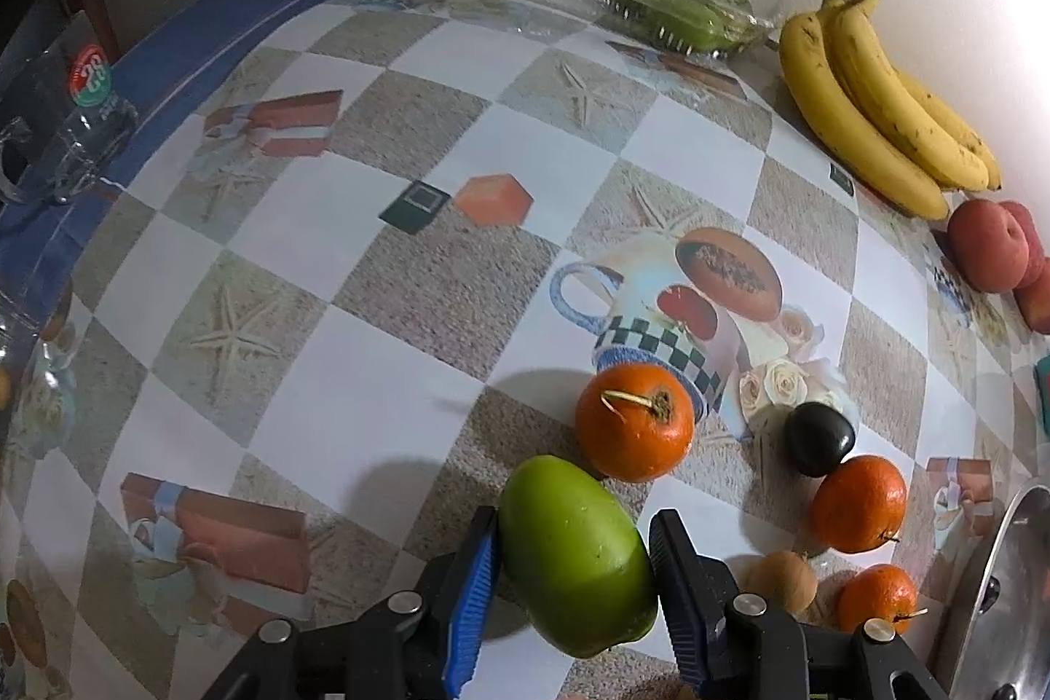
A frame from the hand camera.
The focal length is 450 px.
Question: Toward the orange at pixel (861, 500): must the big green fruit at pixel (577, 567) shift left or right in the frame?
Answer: right

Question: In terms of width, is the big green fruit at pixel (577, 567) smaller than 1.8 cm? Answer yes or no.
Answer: No.

